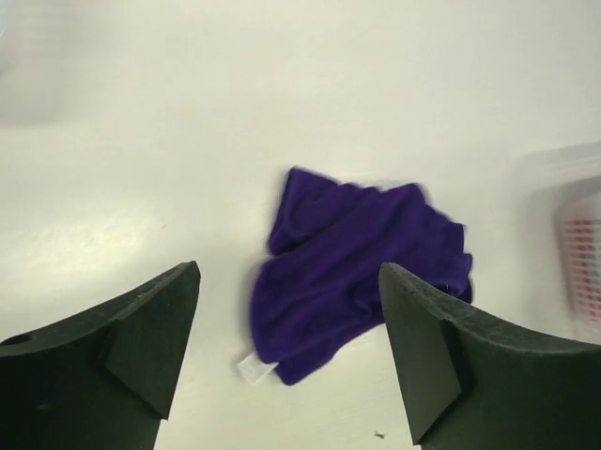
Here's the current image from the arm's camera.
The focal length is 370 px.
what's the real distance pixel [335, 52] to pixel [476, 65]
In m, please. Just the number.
0.190

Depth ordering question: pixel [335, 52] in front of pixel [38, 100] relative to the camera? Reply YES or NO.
NO

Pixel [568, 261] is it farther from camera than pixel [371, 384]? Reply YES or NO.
YES

